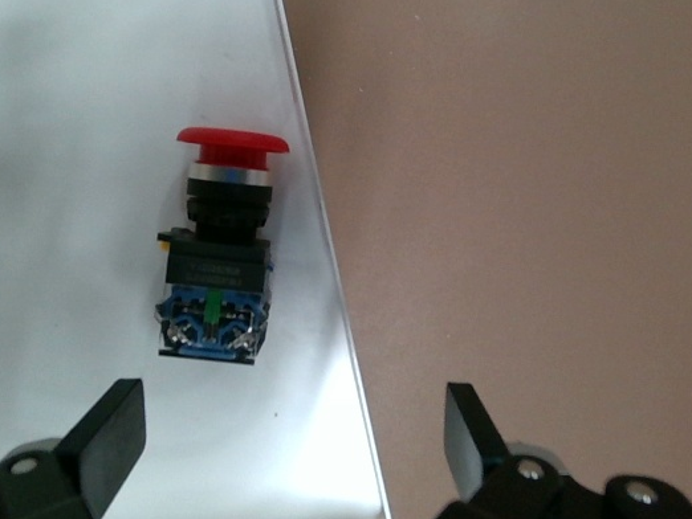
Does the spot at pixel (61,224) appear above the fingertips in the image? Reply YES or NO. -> YES.
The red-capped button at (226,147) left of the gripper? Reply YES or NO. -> YES.
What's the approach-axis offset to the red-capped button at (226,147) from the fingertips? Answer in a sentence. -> To be level with the red-capped button at (226,147), the gripper must still advance 21 millimetres.
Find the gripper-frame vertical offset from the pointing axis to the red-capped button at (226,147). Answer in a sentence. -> The gripper's vertical error to the red-capped button at (226,147), expressed in its own frame, is 79 millimetres up.
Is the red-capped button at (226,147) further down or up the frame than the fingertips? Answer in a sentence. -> The red-capped button at (226,147) is further up in the frame.
